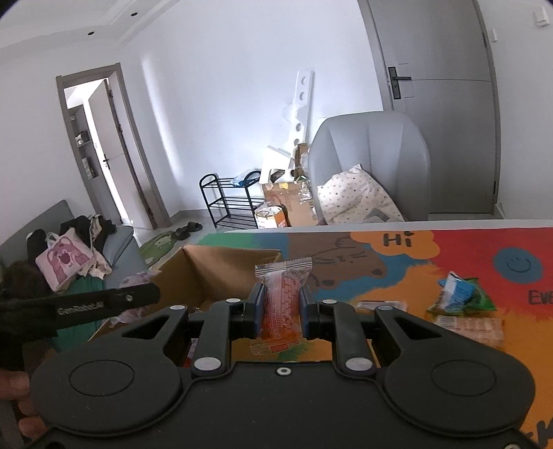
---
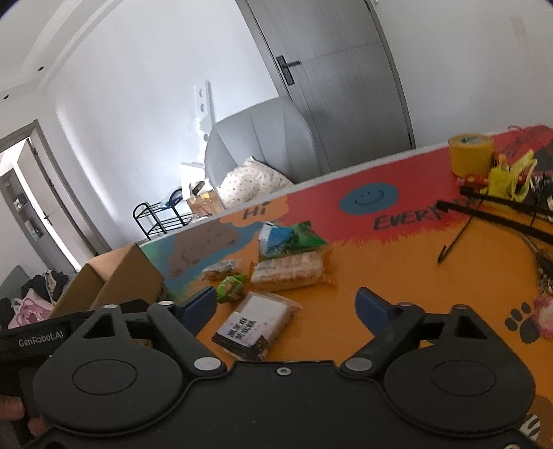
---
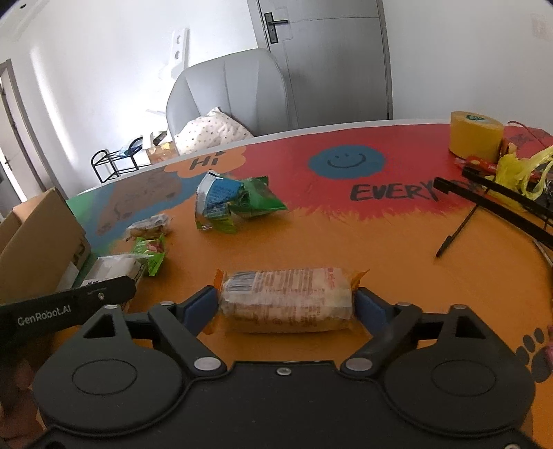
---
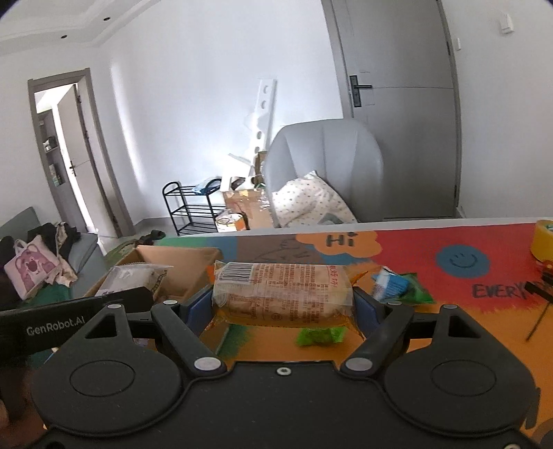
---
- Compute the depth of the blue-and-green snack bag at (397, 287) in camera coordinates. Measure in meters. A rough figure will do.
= 0.3
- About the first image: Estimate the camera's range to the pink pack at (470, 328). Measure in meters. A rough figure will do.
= 0.2
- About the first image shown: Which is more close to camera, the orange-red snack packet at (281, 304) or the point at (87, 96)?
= orange-red snack packet at (281, 304)
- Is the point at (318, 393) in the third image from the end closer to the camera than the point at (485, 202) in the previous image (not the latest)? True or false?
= true
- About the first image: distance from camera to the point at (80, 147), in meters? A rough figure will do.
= 2.8
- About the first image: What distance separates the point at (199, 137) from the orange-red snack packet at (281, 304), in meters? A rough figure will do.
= 2.5
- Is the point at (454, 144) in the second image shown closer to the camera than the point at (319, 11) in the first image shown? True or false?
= true
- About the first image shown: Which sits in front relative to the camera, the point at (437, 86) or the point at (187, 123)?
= point at (437, 86)
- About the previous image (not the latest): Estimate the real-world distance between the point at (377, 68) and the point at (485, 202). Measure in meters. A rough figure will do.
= 1.7
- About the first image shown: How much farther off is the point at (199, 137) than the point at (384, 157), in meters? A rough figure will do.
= 1.4
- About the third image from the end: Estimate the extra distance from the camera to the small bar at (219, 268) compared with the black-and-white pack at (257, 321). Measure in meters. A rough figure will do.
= 0.1
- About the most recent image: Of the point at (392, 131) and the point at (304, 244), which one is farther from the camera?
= point at (392, 131)
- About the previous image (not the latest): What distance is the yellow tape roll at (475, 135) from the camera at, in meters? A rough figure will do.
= 0.2
